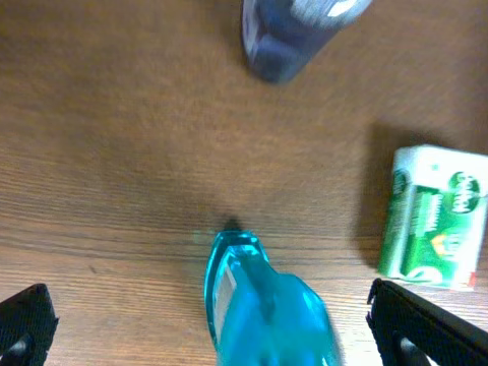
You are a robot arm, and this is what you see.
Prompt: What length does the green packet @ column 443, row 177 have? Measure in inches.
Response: 3.4 in

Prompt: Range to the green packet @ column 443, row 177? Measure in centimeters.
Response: 20.4 cm

